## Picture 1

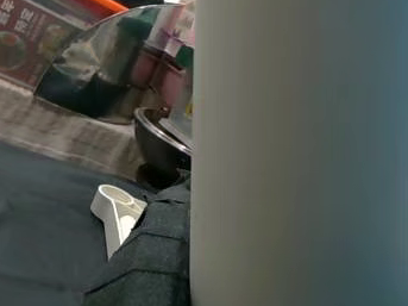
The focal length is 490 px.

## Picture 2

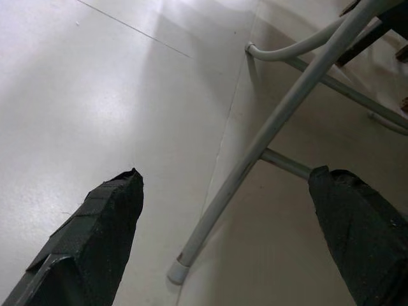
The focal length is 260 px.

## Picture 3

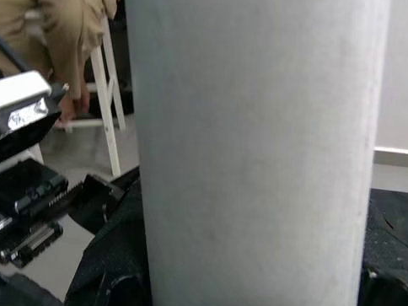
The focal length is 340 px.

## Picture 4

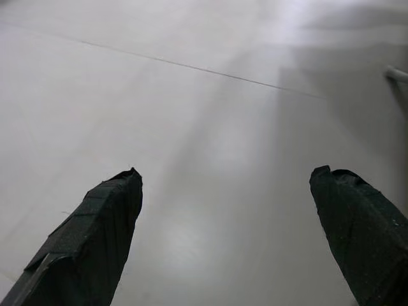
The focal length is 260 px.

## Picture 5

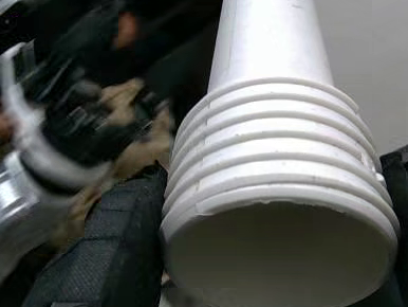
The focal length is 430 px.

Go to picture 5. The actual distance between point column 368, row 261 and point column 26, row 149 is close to 25.2 cm.
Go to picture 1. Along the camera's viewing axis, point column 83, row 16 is 110.2 cm out.
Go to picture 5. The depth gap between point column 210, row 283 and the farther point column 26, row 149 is 19.6 cm.
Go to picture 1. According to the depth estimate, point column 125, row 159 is 123.2 cm from the camera.
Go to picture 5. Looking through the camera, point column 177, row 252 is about 8.2 cm away.
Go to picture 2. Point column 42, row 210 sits 38.2 cm from the camera.
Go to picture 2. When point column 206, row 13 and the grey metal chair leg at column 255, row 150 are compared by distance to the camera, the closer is the grey metal chair leg at column 255, row 150.
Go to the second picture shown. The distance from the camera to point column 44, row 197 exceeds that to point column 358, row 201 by 31.4 cm.
